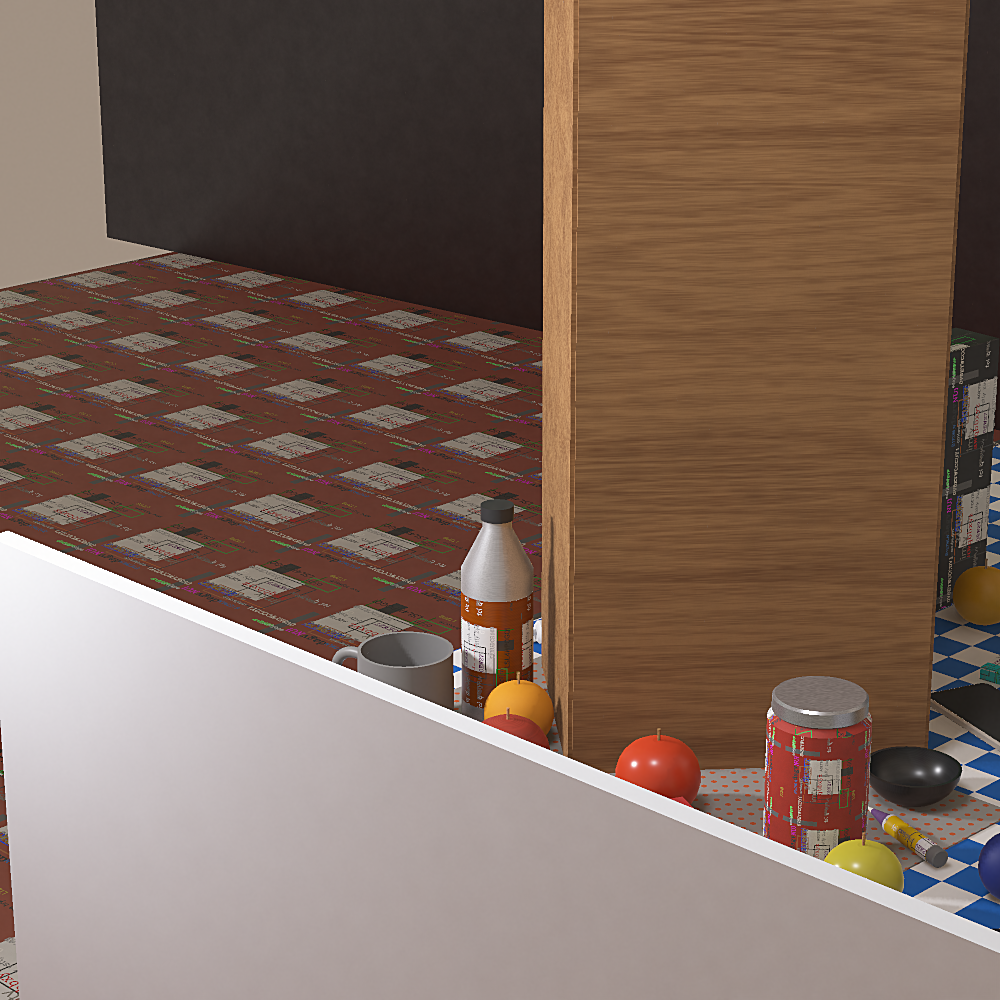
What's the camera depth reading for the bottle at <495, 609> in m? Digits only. 2.34
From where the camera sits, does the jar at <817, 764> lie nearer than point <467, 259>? yes
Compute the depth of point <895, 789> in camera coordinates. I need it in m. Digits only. 2.19
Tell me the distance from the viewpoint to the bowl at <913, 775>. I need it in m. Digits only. 2.25
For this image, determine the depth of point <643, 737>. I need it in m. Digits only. 2.20
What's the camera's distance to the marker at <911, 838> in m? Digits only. 2.13
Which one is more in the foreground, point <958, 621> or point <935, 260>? point <935, 260>
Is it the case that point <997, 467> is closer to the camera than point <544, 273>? no
